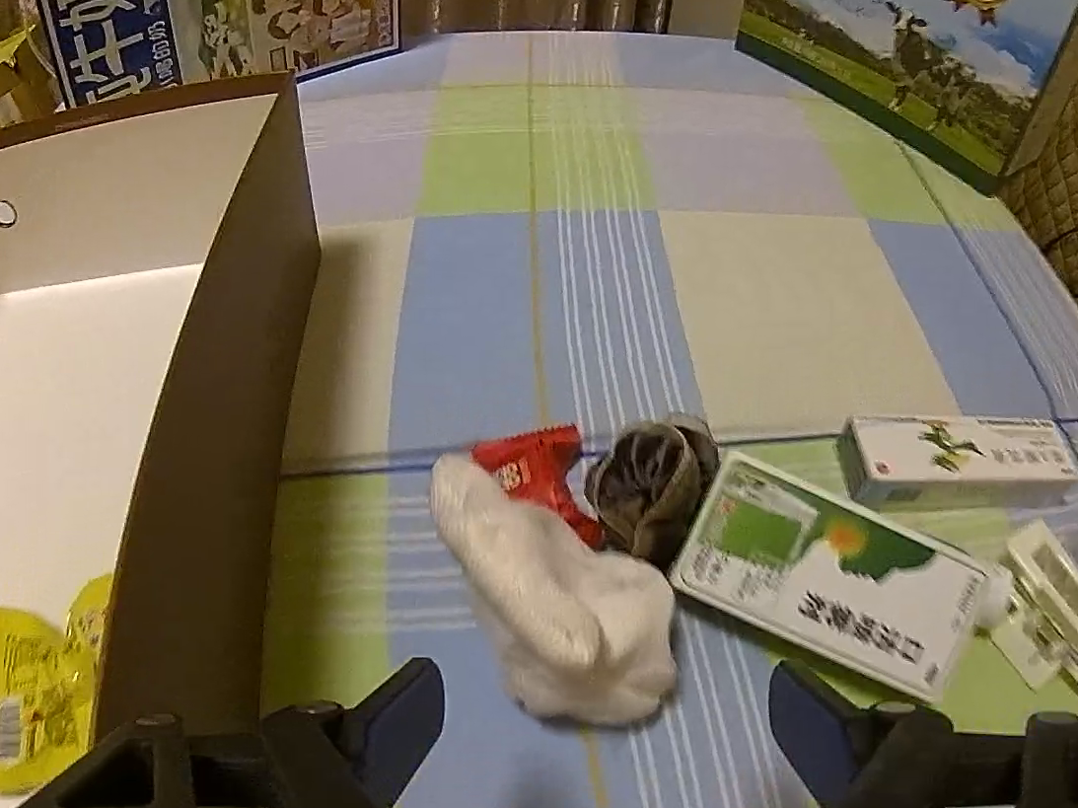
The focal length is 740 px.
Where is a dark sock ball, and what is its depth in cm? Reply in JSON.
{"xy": [648, 485], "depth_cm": 26.7}
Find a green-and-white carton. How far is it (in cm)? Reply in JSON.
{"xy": [826, 589], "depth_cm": 25.7}
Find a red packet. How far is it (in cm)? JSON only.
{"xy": [535, 471], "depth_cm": 29.1}
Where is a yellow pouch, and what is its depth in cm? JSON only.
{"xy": [32, 697], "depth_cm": 21.3}
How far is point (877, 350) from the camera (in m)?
0.382
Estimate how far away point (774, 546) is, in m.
0.261
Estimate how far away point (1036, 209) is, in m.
0.708
